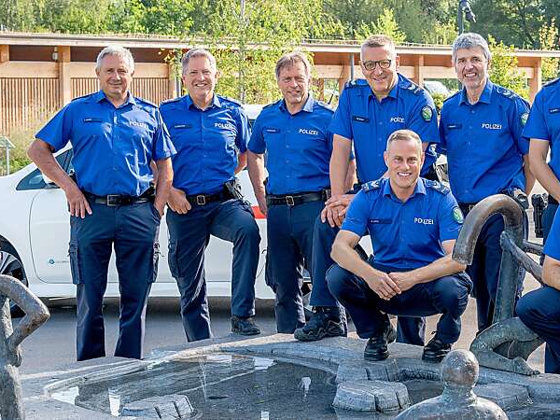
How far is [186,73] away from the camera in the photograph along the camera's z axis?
24.9 ft

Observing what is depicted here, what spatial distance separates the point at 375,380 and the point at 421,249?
79cm

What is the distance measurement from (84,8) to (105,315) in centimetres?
3683

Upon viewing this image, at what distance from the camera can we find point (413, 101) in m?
6.91

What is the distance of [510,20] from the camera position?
70231 millimetres

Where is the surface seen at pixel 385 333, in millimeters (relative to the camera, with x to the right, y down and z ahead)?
(591, 696, 6380)

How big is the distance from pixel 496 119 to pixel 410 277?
1.31m

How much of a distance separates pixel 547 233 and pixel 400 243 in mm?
965

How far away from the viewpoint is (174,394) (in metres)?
5.89

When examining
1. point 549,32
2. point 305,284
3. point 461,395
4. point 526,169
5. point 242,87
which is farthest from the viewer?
point 549,32

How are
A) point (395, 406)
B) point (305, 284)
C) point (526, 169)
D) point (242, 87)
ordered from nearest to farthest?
point (395, 406) < point (526, 169) < point (305, 284) < point (242, 87)

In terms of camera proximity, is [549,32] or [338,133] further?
[549,32]

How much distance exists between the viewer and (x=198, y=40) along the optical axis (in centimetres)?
1938

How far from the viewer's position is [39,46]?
26636 millimetres

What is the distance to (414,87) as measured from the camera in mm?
6968

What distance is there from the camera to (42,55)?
2689 centimetres

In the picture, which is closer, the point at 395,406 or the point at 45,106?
the point at 395,406

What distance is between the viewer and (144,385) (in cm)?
608

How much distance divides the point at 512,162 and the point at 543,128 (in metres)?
0.39

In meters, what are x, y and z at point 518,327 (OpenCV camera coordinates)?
(1.27, 0.62, 5.99)

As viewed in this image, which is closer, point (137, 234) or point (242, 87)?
point (137, 234)

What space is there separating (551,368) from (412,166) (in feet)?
4.57

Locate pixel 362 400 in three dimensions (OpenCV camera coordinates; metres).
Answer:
(0.40, 0.92, 5.49)
